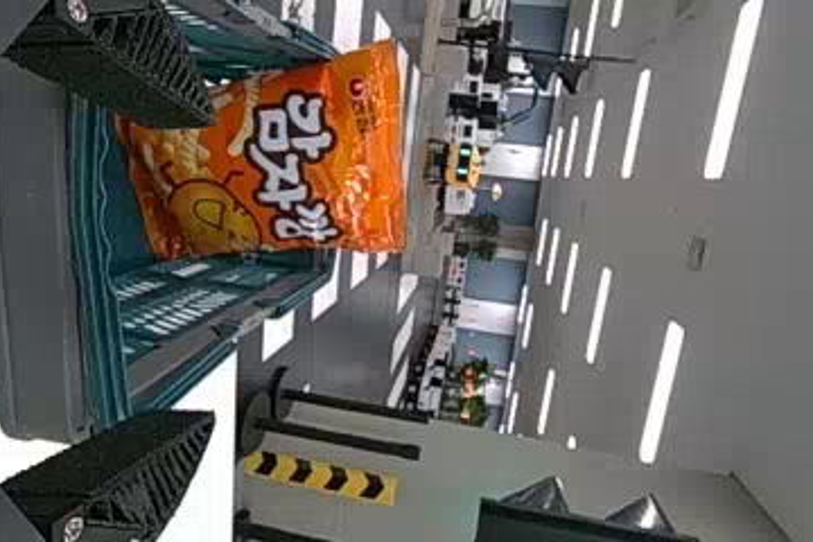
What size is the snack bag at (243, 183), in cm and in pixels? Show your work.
Physical size ≈ 22.1 cm
Opposite edges: (143, 210), (399, 143)
Apparent size = √((399 - 143)² + (210 - 143)²) = 265 px
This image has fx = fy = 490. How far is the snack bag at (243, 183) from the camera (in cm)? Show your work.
Distance from the camera = focal length × physical size / apparent size = 490 × 22.1 / 265 = 40.9 cm
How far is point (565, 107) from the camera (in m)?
10.799
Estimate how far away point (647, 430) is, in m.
4.108
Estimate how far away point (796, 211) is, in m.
2.622
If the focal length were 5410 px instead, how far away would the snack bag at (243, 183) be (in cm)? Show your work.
Distance from the camera = focal length × physical size / apparent size = 5410 × 22.1 / 265 = 451.2 cm
